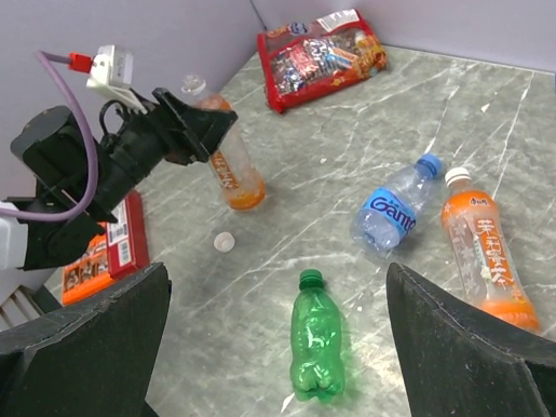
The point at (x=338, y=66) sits 0.74 m from the camera.
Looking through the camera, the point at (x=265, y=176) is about 0.71 m away.
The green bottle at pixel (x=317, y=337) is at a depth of 0.47 m.
